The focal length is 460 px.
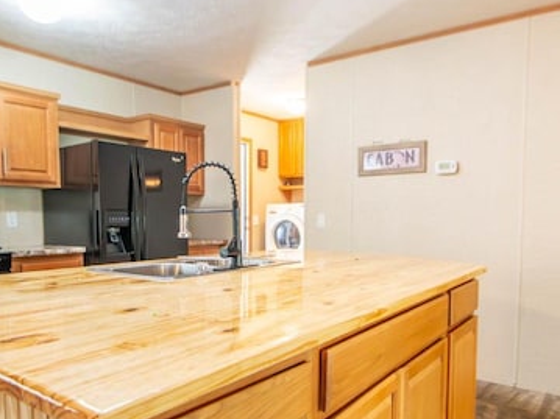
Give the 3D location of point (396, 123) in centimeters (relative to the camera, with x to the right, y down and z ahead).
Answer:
(88, -63, 350)

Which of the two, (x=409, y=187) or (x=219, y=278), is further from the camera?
(x=409, y=187)

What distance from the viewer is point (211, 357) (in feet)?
2.13

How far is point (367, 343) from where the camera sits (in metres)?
1.04

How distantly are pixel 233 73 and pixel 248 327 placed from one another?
12.5ft

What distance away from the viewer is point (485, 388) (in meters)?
2.92

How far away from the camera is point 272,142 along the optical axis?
6298 mm

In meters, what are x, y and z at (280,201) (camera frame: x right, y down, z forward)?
(0.00, -0.09, 6.44)

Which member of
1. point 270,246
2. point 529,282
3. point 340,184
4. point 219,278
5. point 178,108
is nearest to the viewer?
point 219,278

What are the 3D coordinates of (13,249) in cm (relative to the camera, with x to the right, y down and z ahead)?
(-189, 29, 318)

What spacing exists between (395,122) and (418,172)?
0.43 meters

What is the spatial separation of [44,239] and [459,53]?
11.3 ft

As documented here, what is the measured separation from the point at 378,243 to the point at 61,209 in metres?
2.52

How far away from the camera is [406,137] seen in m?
3.45

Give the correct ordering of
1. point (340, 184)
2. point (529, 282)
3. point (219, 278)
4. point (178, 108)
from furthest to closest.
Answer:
point (178, 108), point (340, 184), point (529, 282), point (219, 278)

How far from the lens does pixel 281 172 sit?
6360 millimetres

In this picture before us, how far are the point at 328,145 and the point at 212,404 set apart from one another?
11.0 ft

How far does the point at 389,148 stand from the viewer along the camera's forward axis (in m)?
3.51

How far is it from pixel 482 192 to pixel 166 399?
9.92 feet

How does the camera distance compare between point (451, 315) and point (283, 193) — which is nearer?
point (451, 315)

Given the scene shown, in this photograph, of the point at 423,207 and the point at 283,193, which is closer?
the point at 423,207

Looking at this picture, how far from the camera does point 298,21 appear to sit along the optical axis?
318 centimetres

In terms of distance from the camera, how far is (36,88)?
3.62 m
